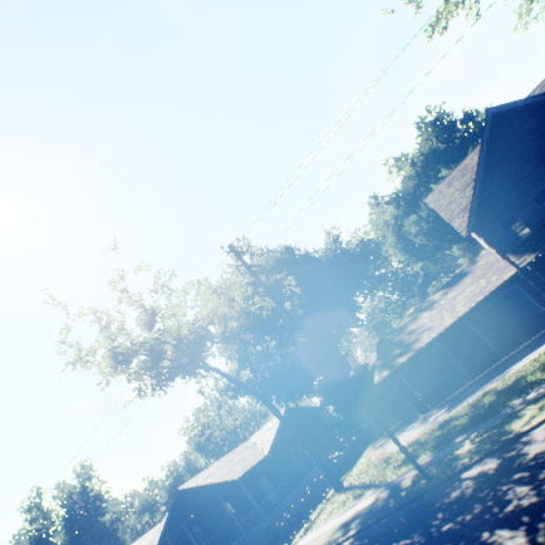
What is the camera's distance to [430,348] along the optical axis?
26011mm

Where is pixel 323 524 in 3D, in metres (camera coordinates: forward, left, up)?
(18.67, -2.53, -12.55)

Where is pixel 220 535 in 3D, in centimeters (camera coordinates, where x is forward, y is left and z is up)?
(3416, 477, -2427)

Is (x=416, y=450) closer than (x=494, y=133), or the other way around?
(x=416, y=450)

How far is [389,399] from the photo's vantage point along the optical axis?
42500 mm

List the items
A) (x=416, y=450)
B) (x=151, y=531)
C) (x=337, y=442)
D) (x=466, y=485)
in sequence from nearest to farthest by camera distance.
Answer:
(x=466, y=485) < (x=416, y=450) < (x=337, y=442) < (x=151, y=531)

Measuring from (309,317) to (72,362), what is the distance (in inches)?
1476

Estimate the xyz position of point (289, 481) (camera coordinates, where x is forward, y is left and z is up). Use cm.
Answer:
(3046, -136, -1686)

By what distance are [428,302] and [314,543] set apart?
1915 centimetres

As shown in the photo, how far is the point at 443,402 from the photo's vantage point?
24.9 meters

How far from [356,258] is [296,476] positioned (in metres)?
34.1

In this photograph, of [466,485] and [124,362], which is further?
[124,362]

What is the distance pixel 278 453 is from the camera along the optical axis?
31945mm

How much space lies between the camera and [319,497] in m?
26.0

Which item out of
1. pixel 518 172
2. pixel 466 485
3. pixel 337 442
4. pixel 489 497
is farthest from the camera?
pixel 337 442

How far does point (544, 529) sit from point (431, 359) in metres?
19.4

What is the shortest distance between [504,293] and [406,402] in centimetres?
1758

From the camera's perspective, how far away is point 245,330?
1161 inches

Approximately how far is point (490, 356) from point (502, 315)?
8.31 ft

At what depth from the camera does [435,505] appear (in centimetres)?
1183

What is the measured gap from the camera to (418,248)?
62.0 metres

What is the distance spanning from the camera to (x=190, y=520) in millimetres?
35861

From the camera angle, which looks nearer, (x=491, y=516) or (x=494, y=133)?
(x=491, y=516)
